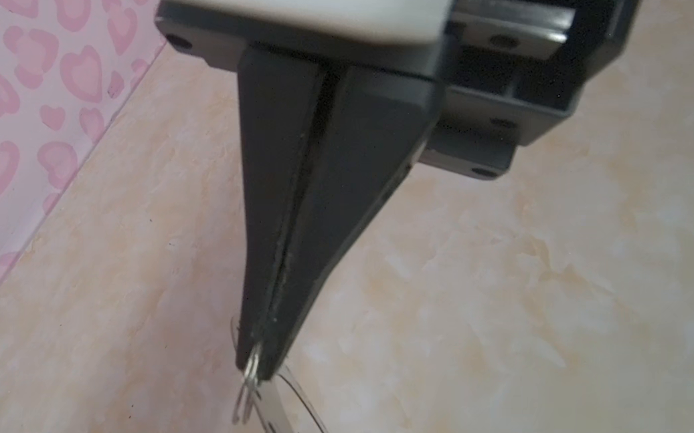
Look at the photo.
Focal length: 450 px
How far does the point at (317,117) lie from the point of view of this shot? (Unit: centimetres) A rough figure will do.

11 centimetres

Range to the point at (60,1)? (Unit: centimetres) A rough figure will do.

52 centimetres

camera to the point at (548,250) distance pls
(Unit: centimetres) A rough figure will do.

33 centimetres

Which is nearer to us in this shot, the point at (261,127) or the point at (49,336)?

the point at (261,127)

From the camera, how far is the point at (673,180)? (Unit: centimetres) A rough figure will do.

34 centimetres

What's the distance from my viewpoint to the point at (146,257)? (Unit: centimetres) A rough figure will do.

40 centimetres

